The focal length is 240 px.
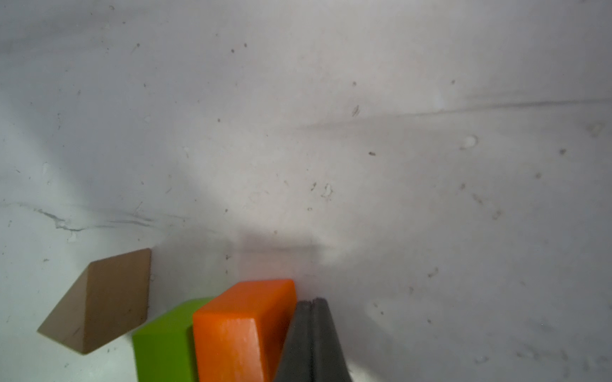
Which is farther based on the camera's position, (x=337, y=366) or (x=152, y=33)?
(x=152, y=33)

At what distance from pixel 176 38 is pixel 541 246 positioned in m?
0.182

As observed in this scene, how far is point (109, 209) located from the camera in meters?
0.149

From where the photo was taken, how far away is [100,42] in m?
0.149

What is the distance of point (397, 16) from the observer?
88mm

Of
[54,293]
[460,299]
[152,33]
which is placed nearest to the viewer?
[460,299]

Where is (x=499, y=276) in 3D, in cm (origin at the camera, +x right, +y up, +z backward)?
(6.6, -2.7, -8.1)

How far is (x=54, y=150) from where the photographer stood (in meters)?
0.168

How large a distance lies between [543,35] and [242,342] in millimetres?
136

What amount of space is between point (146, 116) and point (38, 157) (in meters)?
0.112

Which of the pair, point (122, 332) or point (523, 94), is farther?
point (122, 332)

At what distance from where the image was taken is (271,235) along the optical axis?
110mm

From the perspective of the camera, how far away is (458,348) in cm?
8.6

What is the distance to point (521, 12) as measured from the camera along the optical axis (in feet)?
0.247

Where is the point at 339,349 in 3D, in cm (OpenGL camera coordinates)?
(1.0, -4.3, -7.1)

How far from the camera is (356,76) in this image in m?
0.094

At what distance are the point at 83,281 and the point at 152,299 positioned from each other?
0.034 metres

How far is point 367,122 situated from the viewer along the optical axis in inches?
3.69

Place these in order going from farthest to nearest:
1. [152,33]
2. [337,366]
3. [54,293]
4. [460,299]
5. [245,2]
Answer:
[54,293]
[152,33]
[245,2]
[460,299]
[337,366]

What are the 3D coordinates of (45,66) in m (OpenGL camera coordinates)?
(-0.189, 0.084, -0.171)

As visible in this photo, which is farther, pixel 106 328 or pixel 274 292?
pixel 106 328

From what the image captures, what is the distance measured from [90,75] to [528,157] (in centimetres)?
23.5
